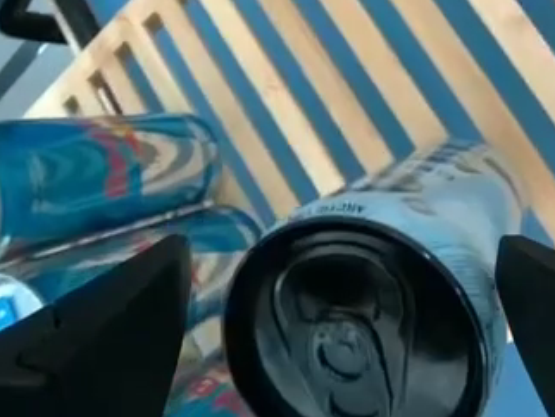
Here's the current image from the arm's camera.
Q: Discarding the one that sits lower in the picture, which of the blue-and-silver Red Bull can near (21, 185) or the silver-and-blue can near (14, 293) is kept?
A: the blue-and-silver Red Bull can
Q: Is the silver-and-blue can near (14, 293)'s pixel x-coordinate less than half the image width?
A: yes
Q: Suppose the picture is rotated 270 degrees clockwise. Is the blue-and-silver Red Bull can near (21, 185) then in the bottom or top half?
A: bottom
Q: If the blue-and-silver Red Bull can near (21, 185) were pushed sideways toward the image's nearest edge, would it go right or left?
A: left
